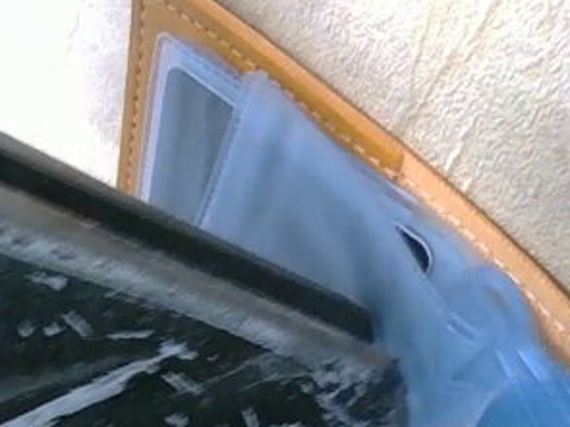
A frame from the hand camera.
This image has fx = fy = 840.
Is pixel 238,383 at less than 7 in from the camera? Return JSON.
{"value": true}
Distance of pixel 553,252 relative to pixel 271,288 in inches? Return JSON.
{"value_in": 1.4}
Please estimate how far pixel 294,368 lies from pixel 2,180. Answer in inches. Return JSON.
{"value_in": 1.5}
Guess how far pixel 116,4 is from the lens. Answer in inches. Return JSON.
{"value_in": 6.4}
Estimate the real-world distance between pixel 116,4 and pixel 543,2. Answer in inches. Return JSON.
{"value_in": 3.6}
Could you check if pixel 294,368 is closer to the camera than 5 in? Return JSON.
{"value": true}
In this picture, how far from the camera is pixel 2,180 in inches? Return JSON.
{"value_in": 3.5}
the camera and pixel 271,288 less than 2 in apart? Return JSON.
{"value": false}
